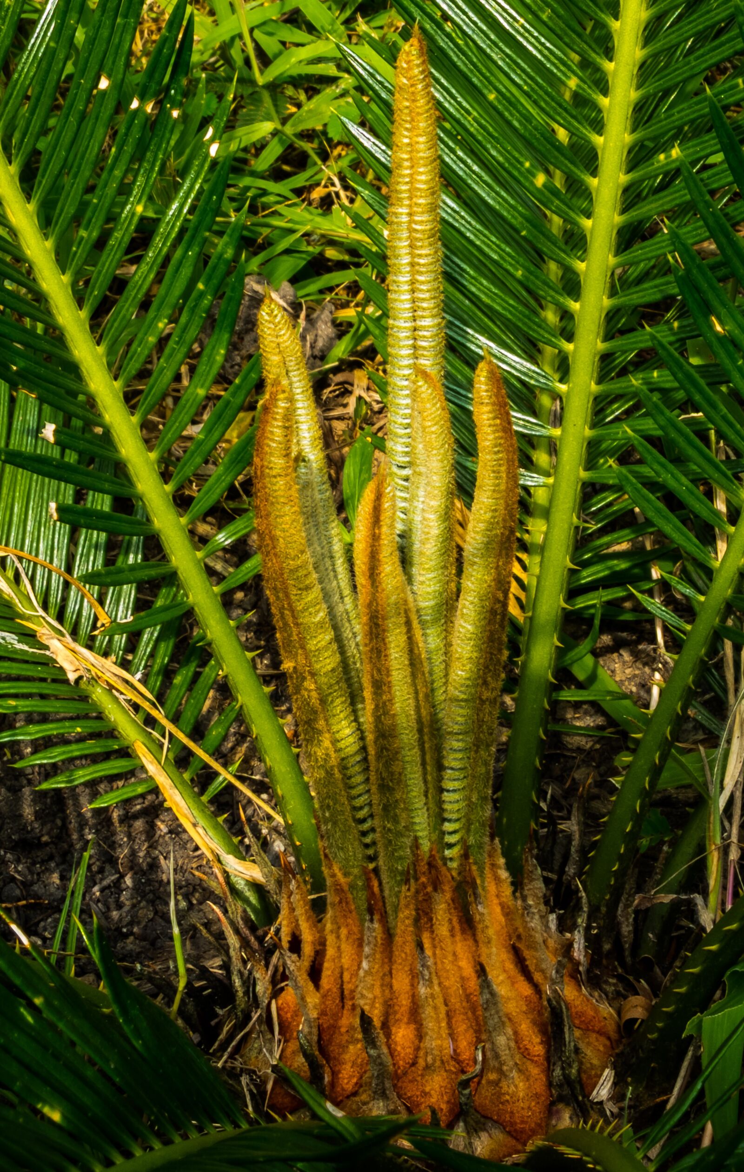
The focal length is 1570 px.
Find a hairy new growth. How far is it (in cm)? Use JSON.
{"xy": [413, 262], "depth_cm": 70.0}
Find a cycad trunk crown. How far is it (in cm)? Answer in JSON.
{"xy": [402, 720], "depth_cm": 69.3}
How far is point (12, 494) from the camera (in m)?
0.927
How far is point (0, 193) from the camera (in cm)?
82.8
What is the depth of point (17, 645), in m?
0.859
